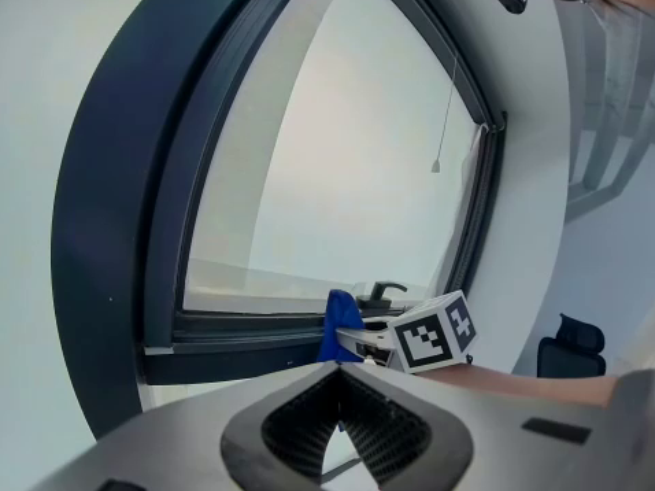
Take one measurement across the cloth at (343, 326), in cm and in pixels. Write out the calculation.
Physical span ≈ 6.2 cm
Opposite edges: (323, 325), (361, 327)
Span in the image = √((361 - 323)² + (327 - 325)²) = 38 px
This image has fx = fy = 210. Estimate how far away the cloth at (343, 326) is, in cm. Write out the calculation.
Depth = focal length × physical span / span in the image = 210 × 6.2 / 38 = 34.3 cm
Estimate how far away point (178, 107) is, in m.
0.132
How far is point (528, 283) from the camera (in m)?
0.535
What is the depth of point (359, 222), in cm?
41.4
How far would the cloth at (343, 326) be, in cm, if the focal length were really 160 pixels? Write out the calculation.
Depth = focal length × physical span / span in the image = 160 × 6.2 / 38 = 26.1 cm
